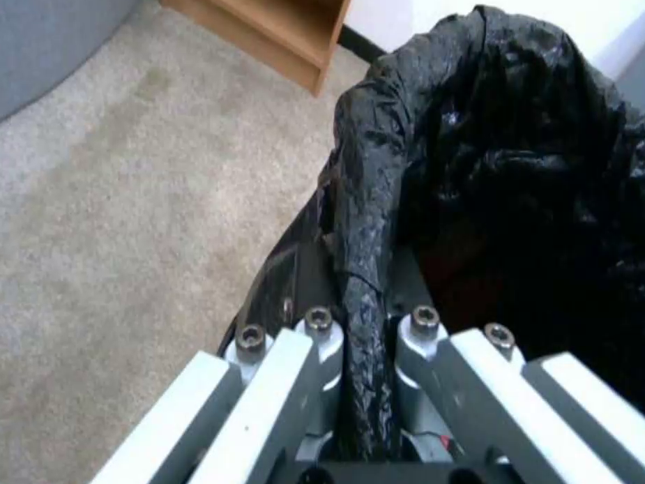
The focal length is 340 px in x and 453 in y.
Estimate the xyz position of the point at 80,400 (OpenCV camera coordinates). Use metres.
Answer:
(-0.238, 0.117, 0.331)

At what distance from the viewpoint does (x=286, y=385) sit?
6.9 cm

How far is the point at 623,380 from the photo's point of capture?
208 mm

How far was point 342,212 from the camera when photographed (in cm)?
10.6

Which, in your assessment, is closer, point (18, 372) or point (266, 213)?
point (18, 372)

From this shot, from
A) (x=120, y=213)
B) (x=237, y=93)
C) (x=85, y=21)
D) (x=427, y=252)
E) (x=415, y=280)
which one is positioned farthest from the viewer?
(x=237, y=93)

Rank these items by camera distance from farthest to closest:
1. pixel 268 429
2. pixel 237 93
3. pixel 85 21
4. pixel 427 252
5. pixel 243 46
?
pixel 243 46
pixel 237 93
pixel 85 21
pixel 427 252
pixel 268 429

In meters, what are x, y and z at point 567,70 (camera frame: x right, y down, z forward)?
(0.112, -0.059, 0.155)

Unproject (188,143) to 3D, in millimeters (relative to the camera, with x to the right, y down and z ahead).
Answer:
(-226, -125, 573)

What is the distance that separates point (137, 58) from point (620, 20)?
1226mm

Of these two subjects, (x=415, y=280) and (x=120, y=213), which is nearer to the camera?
(x=415, y=280)

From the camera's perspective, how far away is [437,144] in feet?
0.527

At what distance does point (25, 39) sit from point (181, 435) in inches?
22.35

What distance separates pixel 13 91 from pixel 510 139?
0.585 m

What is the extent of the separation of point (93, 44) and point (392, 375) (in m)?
0.691

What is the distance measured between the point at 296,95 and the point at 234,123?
202 millimetres

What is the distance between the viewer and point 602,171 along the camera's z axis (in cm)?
18.1

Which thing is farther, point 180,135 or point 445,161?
point 180,135

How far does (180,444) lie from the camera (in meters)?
0.061

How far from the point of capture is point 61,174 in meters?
0.445

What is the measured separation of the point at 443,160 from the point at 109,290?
391mm

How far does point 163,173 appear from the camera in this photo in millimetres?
517

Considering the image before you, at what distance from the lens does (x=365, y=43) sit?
1.057 m
